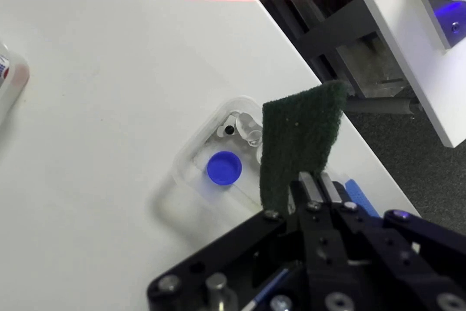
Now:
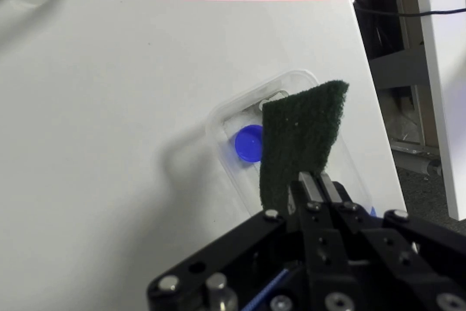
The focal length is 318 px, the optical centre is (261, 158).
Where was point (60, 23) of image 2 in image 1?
[20, 132]
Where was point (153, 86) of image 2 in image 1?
[119, 153]
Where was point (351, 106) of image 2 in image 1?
hidden
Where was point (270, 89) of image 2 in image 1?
[221, 116]
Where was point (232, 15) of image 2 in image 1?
[161, 65]
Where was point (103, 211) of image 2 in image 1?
[122, 269]
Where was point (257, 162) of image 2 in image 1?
[237, 181]
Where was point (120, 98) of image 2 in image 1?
[97, 174]
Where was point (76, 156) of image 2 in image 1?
[81, 235]
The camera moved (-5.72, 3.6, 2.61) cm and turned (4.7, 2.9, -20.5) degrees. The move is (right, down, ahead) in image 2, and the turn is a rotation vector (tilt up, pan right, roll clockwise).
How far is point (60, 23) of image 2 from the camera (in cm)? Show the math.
Match in image 1: (20, 132)
Lens distortion: small
Without the rotation = (20, 132) rotated by (-4.7, -2.9, 20.5) degrees = (18, 70)
Shift in y = 70 - 23 = 47 px
Pixels from centre = 70 - 158 = -88 px
Depth = (focal length · move down - pixels from centre · move ahead) / shift = (318 · 3.6 - (-88) · 2.61) / 47 = (1144.8 - (-229.68)) / 47 = 1374.48 / 47 = 29.2 cm
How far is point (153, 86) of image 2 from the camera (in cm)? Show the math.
Match in image 1: (119, 153)
Lens distortion: small
Without the rotation = (119, 153) rotated by (-4.7, -2.9, 20.5) degrees = (107, 125)
Shift in x = 107 - 153 = -46 px
Pixels from centre = 107 - 261 = -154 px
Depth = (focal length · move right - pixels from centre · move ahead) / shift = (318 · (-5.72) - (-154) · 2.61) / (-46) = (-1818.96 - (-401.94)) / (-46) = -1417.02 / (-46) = 30.8 cm
